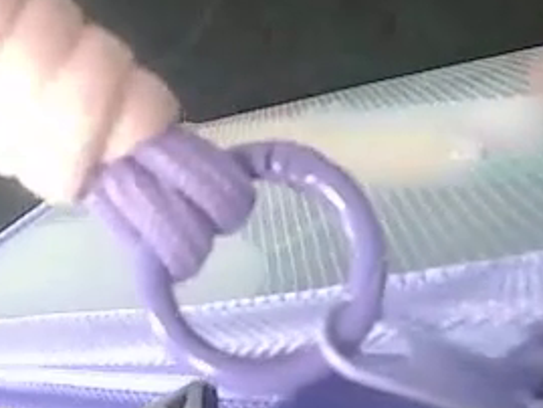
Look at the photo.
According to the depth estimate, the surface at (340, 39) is 26 centimeters from the camera.
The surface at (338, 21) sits 27 centimeters from the camera.
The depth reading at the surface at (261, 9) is 29 centimeters.
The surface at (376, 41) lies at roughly 25 centimeters from the camera.
